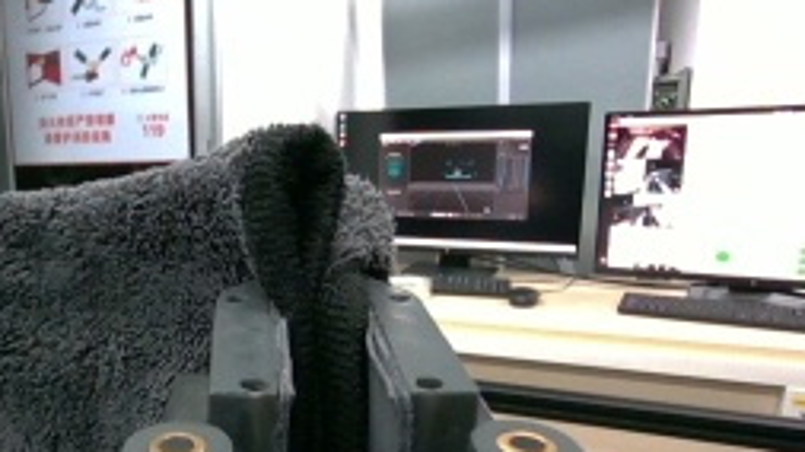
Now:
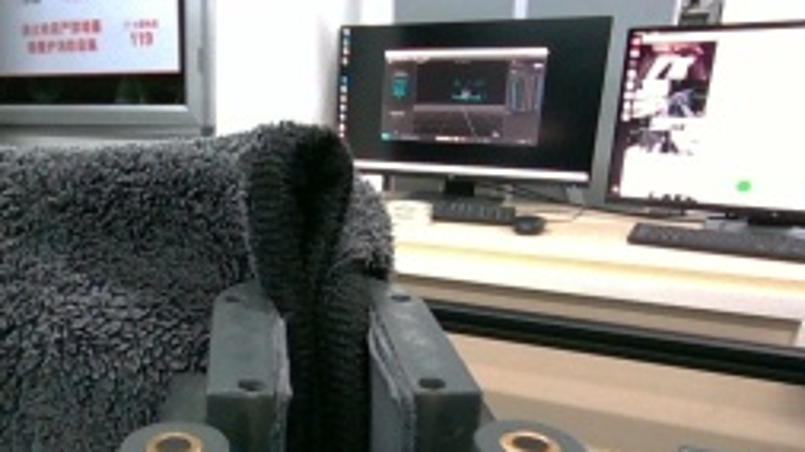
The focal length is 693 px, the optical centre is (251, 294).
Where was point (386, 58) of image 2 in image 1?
[381, 141]
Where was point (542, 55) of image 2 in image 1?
[527, 137]
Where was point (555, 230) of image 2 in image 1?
[548, 301]
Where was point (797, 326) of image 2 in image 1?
[781, 392]
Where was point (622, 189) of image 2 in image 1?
[609, 260]
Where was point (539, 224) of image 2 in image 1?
[533, 296]
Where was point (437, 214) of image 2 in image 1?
[436, 288]
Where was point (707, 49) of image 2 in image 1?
[680, 132]
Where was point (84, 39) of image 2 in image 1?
[98, 131]
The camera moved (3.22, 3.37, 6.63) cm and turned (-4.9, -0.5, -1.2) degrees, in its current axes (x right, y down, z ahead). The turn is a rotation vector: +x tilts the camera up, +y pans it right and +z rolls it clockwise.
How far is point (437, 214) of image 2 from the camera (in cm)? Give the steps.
In image 1: (436, 288)
Lens distortion: small
Corrected for the turn = (436, 288) rotated by (4.9, 0.5, 1.2) degrees = (444, 232)
Parallax in y = 232 - 214 = 18 px
Pixels from centre = 232 - 294 = -62 px
Depth = (focal length · move down - pixels from centre · move ahead) / parallax = (693 · 3.37 - (-62) · 6.63) / 18 = (2335.41 - (-411.06)) / 18 = 2746.47 / 18 = 152.6 cm
